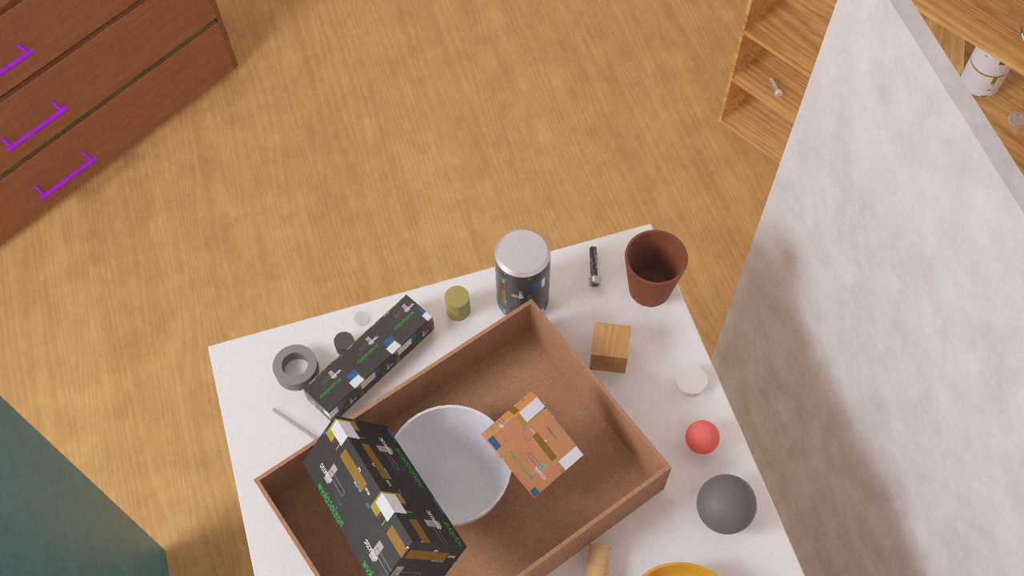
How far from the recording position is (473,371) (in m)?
1.365

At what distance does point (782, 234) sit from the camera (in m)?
1.517

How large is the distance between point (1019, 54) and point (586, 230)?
0.871m

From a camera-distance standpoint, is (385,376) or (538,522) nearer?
(538,522)

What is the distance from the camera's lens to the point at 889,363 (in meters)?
1.306

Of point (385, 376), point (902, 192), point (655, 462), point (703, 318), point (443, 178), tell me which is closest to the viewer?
point (902, 192)

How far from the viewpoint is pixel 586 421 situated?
4.373 ft

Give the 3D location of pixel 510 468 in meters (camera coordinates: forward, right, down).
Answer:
(1.217, -0.001, 0.197)

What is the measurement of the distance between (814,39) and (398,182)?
0.882 meters

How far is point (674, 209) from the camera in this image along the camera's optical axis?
7.576ft

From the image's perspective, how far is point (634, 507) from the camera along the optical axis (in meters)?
1.271

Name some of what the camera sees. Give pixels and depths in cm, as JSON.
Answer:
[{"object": "bolt", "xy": [594, 268], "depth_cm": 142.1}, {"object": "ball", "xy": [726, 504], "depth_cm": 122.0}]

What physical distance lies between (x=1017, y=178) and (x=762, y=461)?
0.966 metres

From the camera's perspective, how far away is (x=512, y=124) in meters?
2.416

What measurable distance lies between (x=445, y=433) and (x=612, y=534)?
22.5 cm

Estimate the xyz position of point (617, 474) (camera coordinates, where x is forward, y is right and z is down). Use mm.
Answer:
(1302, 123, 217)

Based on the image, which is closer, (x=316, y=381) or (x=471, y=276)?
(x=316, y=381)

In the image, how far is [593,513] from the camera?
1.280 m
